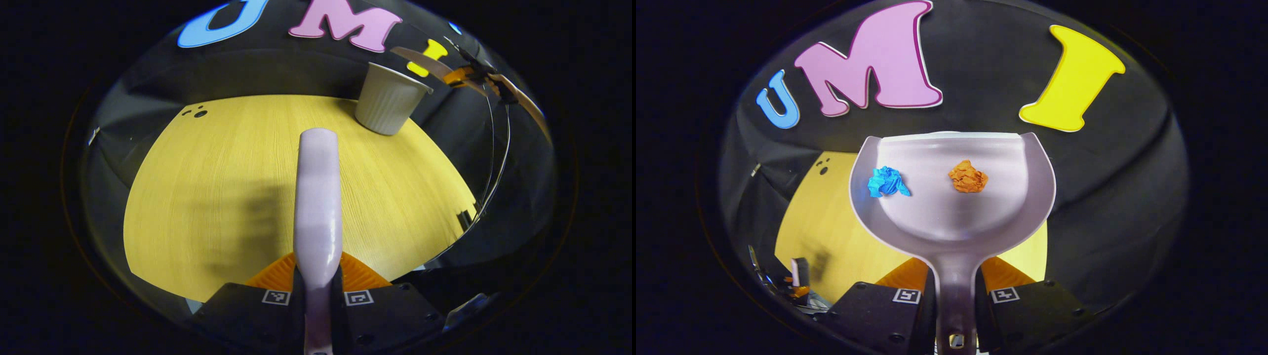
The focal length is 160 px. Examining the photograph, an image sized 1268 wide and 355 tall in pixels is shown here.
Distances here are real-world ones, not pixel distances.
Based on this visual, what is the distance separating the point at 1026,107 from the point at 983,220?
0.241 meters

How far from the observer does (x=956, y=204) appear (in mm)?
158

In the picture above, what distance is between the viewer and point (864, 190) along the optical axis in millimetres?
145

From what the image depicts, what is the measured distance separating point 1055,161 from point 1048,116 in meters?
0.172

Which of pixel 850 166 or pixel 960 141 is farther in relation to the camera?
pixel 850 166

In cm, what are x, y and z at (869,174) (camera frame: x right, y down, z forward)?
(-9.7, -0.9, 16.5)

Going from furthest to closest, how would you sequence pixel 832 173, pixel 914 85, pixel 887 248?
pixel 832 173, pixel 887 248, pixel 914 85

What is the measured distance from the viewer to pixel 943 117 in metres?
0.309

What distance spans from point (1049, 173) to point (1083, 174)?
15.54 inches

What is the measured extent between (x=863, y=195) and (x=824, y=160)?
2.283 feet

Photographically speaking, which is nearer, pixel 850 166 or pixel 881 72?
pixel 881 72

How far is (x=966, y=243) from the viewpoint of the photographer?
137mm

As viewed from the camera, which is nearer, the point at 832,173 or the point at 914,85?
the point at 914,85

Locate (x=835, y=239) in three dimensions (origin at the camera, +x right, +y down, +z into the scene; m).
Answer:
(-0.361, 0.203, 0.355)

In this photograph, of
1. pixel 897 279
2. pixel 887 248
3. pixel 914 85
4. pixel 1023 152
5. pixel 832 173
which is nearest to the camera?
pixel 897 279

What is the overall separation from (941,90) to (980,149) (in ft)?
0.556

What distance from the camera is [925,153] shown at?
0.182m

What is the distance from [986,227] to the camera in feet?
0.480

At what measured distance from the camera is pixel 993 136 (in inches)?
6.91

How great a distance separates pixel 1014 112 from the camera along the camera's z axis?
0.261 m

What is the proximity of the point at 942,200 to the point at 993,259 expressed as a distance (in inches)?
3.28

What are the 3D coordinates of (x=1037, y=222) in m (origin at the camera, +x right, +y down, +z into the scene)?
(0.070, 0.038, 0.113)

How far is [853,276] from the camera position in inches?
11.44
